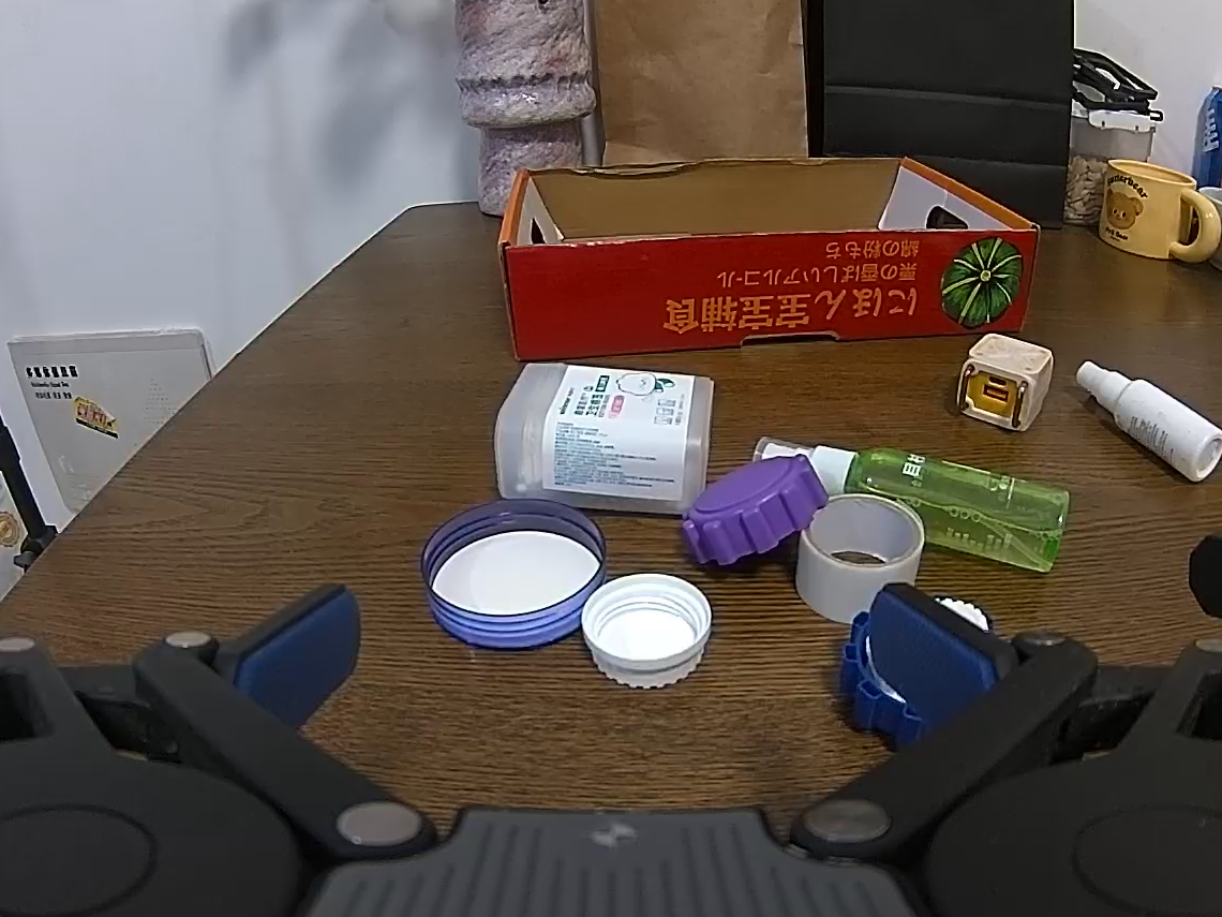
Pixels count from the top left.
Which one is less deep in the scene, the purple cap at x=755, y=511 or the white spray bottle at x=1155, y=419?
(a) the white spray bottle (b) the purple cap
(b)
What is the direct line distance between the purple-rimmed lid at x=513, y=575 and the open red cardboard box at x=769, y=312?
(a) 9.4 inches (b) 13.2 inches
(a)
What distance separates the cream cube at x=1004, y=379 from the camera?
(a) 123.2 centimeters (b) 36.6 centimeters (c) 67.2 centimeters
(b)
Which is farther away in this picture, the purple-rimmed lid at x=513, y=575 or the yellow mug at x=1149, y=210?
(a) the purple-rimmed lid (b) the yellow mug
(b)
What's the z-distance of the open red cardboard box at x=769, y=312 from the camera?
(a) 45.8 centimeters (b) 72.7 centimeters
(a)
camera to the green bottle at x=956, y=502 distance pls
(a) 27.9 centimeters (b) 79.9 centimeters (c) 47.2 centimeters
(a)
